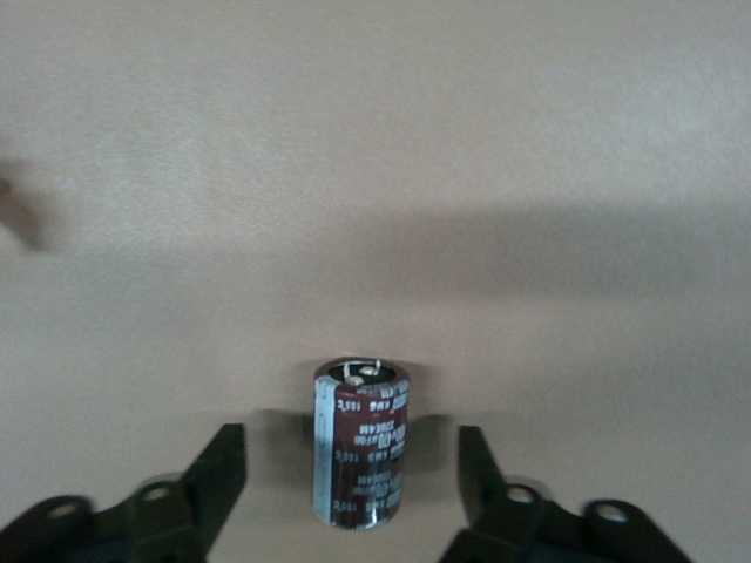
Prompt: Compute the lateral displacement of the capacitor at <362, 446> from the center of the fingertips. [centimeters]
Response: 0.5 cm right

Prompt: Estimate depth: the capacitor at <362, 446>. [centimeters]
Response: 13.4 cm

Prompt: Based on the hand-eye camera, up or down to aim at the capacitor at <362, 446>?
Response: Up

